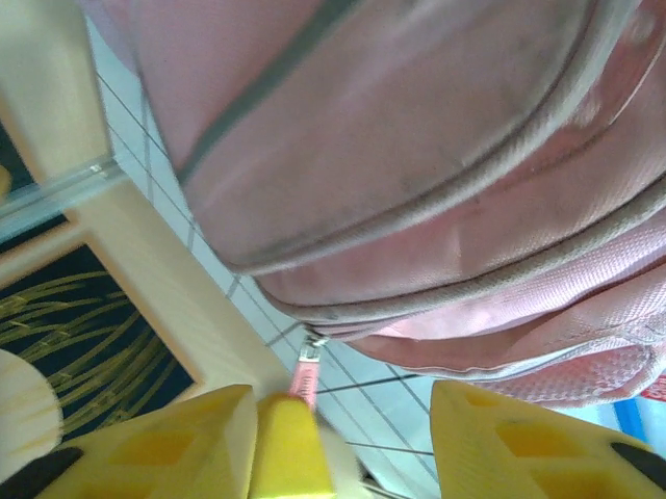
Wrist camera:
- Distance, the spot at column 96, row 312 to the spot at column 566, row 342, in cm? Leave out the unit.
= 71.2
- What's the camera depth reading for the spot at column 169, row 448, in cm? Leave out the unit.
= 7.1
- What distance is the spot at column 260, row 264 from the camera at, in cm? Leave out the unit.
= 17.1
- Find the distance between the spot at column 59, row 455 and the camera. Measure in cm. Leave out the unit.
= 6.3
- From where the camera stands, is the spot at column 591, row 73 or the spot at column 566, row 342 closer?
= spot at column 591, row 73
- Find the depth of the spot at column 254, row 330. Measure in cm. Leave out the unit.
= 66.5
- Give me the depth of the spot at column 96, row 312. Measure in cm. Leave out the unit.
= 66.5
